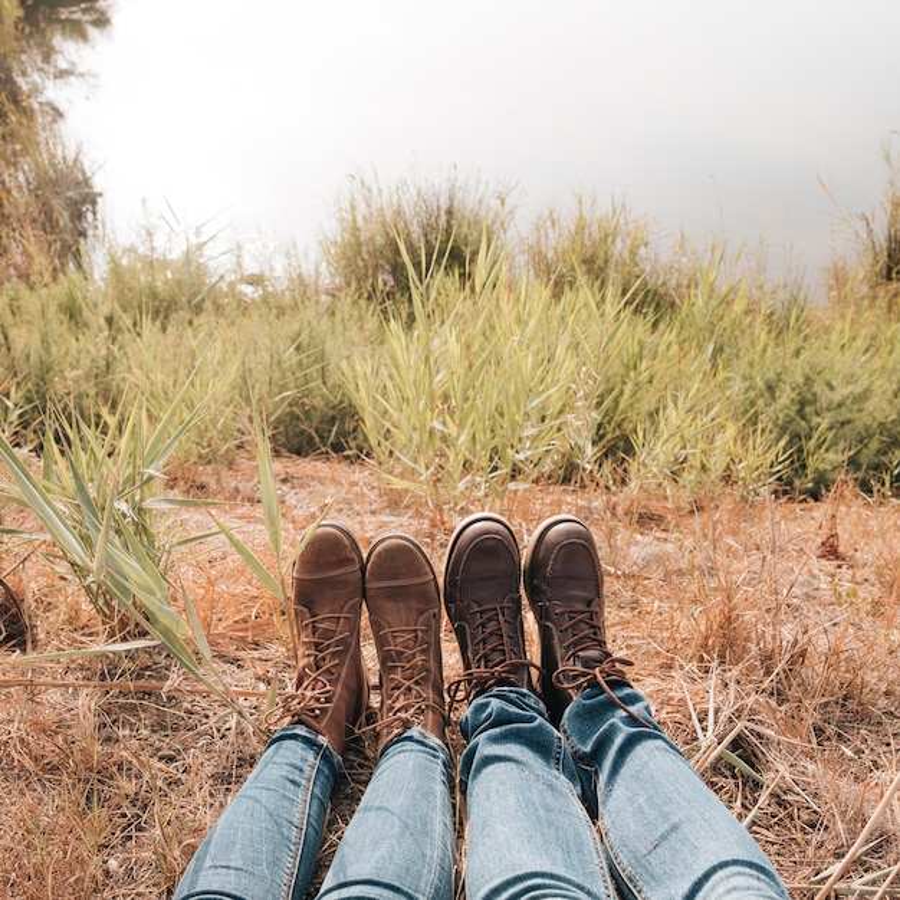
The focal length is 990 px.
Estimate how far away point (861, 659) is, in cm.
133.7
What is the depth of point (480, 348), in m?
1.80
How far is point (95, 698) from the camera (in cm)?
124.5
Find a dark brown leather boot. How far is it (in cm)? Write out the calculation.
Location: (328, 637)
Edges: (328, 522), (331, 746)
Apparent span = √((331 - 328)² + (746 - 522)²) = 224 px
True span ≈ 30.0 cm
Depth = focal length · true span / apparent span = 990 · 30.0 / 224 = 132.6 cm
